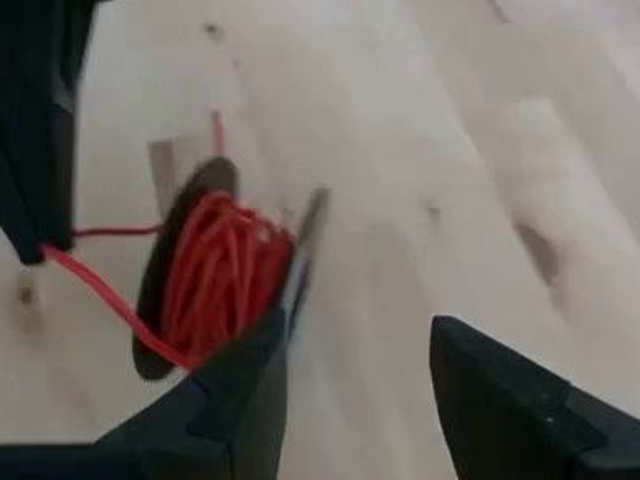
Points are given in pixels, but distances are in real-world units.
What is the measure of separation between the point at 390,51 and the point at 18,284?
0.604ft

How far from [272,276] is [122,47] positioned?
155 millimetres

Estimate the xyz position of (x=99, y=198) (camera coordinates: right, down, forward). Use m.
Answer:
(-0.085, -0.016, 0.205)

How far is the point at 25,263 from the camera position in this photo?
12.2 centimetres

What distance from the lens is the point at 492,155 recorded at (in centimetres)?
22.5

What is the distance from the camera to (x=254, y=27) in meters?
0.25

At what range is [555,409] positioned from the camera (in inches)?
2.59

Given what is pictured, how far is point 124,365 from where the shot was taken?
177 millimetres

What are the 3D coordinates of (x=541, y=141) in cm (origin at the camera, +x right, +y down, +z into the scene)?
(9.5, -4.3, 23.0)

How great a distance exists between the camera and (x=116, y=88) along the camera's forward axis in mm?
230

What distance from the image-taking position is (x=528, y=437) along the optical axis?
6.6 cm

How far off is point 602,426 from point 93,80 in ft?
0.77

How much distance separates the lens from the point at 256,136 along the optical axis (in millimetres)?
223

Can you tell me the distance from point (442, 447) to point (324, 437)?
0.04m

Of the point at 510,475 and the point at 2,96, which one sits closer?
the point at 510,475

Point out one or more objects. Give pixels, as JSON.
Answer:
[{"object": "single strand", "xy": [96, 289]}]

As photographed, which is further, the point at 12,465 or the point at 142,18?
the point at 142,18

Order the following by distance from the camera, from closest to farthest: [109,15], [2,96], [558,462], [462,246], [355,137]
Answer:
[558,462] < [2,96] < [462,246] < [355,137] < [109,15]
